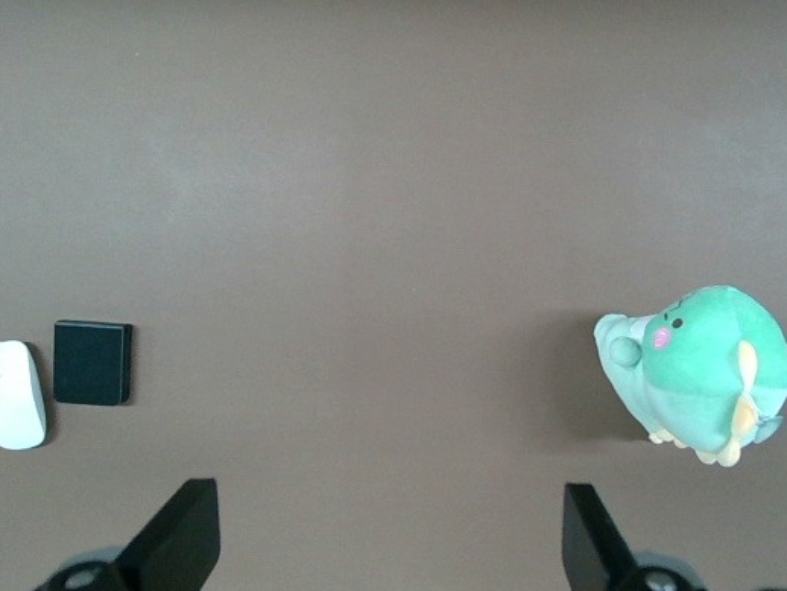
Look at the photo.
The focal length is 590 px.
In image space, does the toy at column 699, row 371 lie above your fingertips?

yes

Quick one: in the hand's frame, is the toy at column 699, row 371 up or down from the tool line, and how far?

down by 3.2cm

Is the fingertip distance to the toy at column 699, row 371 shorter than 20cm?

no

